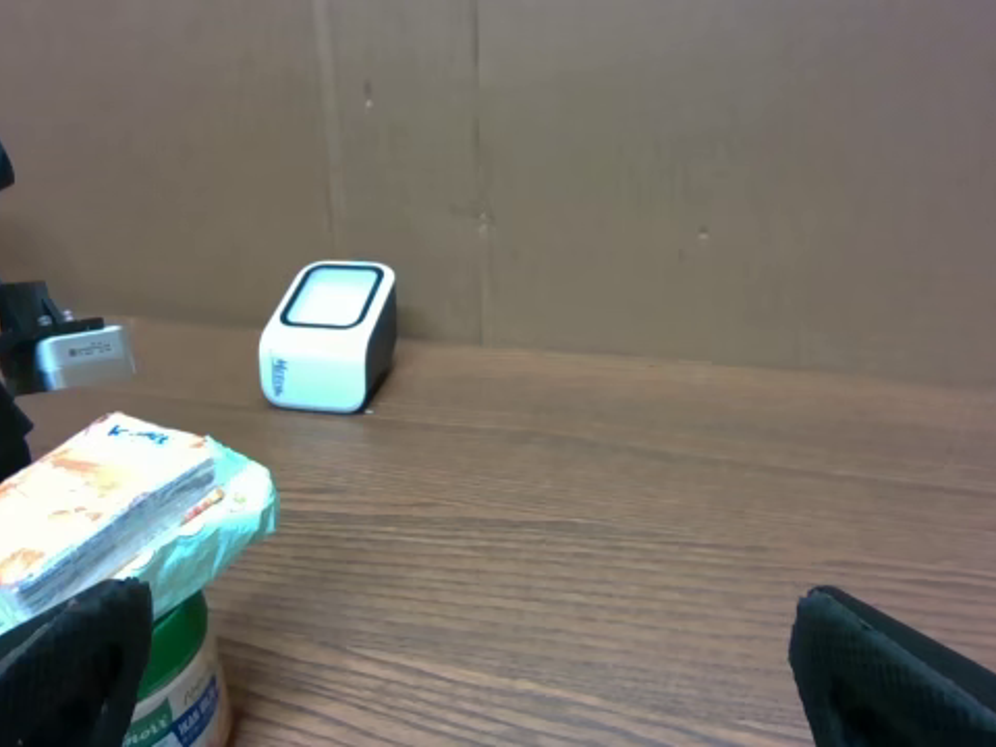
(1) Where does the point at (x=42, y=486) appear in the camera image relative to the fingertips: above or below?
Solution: above
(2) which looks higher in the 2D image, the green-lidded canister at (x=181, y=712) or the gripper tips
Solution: the gripper tips
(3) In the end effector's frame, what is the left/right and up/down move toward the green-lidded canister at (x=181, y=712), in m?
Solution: 0.095 m left, 0.119 m down
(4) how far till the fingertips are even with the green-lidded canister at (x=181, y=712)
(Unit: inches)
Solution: 3.1 in
